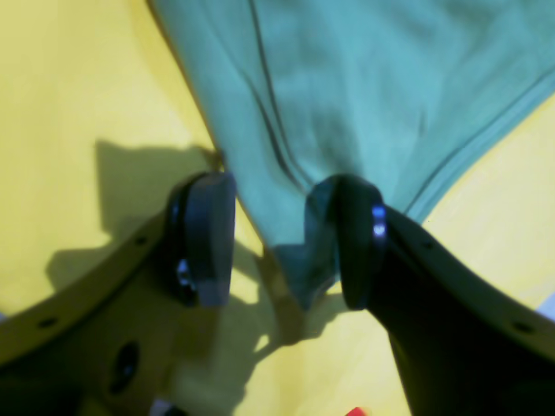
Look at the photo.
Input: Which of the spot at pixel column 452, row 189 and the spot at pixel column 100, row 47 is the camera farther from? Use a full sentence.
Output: Comparing the spot at pixel column 452, row 189 with the spot at pixel column 100, row 47, the object at greater depth is the spot at pixel column 452, row 189.
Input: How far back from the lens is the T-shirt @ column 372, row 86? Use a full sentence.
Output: The camera sees the T-shirt @ column 372, row 86 at a depth of 0.115 meters.
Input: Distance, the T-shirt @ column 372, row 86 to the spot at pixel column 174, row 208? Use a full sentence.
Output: The distance of the T-shirt @ column 372, row 86 from the spot at pixel column 174, row 208 is about 0.082 meters.
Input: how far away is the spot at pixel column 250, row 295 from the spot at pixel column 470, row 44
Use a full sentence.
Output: Measured point to point, the spot at pixel column 470, row 44 and the spot at pixel column 250, row 295 are 0.145 meters apart.
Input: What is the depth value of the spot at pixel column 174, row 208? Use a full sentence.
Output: The spot at pixel column 174, row 208 sits 0.082 meters from the camera.
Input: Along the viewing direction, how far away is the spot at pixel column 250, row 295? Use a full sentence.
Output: The picture puts the spot at pixel column 250, row 295 at a depth of 0.145 meters.
